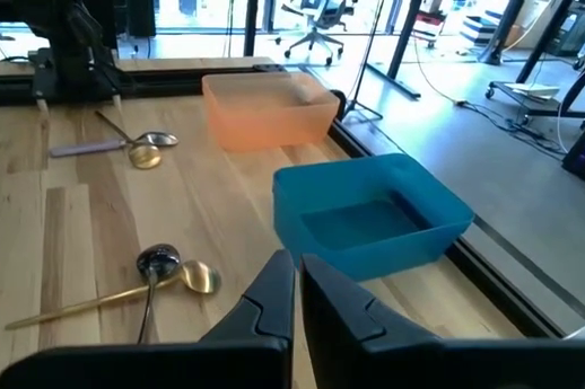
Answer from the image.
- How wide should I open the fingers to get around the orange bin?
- About 0.191 m.
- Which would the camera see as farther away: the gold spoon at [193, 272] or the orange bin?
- The orange bin.
